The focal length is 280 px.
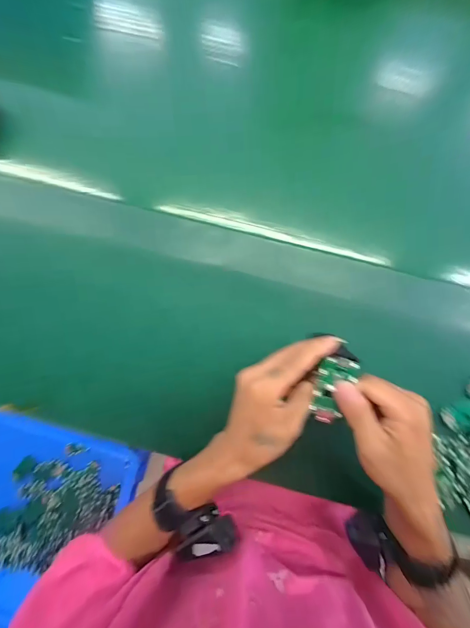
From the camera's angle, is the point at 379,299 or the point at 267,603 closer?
the point at 267,603

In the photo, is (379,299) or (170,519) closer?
(170,519)

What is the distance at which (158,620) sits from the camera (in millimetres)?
230

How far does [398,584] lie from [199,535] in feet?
0.727

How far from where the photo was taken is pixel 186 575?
0.912ft

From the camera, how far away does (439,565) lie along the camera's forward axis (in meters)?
0.263

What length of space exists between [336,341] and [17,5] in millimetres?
1025

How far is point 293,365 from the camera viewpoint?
0.813 feet

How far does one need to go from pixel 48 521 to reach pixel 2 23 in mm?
1144

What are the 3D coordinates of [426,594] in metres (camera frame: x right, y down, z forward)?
(0.188, 0.275, 0.278)

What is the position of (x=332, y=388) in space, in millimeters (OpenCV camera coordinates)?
(90, 68, 260)

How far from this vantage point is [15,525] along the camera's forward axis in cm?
64.2

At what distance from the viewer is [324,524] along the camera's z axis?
38.5 centimetres

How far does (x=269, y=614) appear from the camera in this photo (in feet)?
0.808

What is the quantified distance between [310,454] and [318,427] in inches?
1.47

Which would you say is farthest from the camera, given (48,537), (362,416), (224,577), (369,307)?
(48,537)

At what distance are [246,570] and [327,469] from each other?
15.6 centimetres

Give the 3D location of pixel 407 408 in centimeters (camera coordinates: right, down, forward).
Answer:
(14.5, 7.9, 23.8)

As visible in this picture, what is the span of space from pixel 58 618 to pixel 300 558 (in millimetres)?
272

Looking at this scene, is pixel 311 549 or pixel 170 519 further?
pixel 311 549

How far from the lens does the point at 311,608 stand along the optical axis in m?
0.263

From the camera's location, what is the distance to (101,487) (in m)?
0.649

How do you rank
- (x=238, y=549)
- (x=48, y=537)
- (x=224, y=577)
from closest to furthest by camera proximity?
(x=224, y=577)
(x=238, y=549)
(x=48, y=537)
